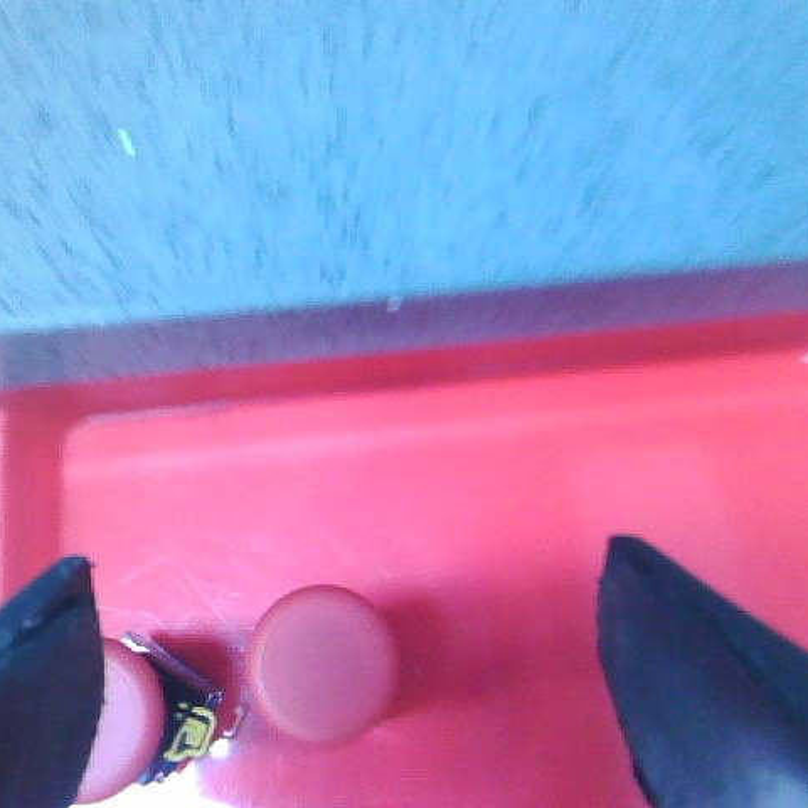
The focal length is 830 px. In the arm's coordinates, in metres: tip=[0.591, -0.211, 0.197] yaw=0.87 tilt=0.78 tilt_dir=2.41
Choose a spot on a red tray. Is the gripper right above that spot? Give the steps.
Red tray: at (482, 457)
Going straight down, the gripper lands at: (353, 672)
Error right in the image ≈ 0.049 m
Error up in the image ≈ 0.080 m
Image right, in the arm's axes = (cos(yaw), sin(yaw)) = (cos(0.87), sin(0.87)) = (0.645, 0.764)
Image up, in the arm's axes = (-sin(yaw), cos(yaw)) = (-0.764, 0.645)
Move = error right × image right + error up × image up = 0.049 × (0.645, 0.764) + 0.080 × (-0.764, 0.645) = (-0.030, 0.089) m
Target = tip + move = (0.591, -0.211) + (-0.030, 0.089) = (0.561, -0.122) m
Distance to move = √((-0.030)² + 0.089²) = 0.094 m
Lined up (within 0.02 m)? 0.094 ≥ 0.02, so no
